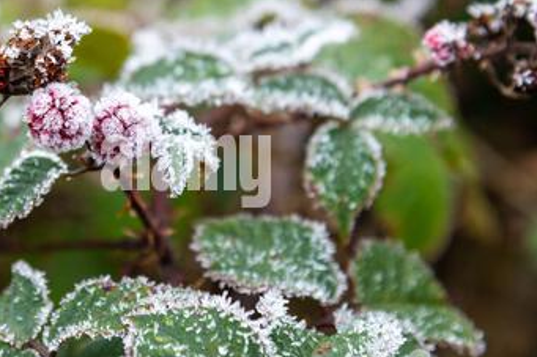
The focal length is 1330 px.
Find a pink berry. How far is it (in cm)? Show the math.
Location: (122, 128)
Endpoints: (106, 162), (137, 98)
Apparent size = sqrt((137 - 106)^2 + (162 - 98)^2) = 71 px
Physical size: about 1.6 cm
Distance from the camera = focal length * physical size / apparent size = 1330 * 1.6 / 71 = 30.0 cm
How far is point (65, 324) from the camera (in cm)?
30.2
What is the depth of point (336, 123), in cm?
35.8
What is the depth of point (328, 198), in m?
0.343
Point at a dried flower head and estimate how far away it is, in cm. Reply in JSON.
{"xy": [30, 55], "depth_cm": 28.9}
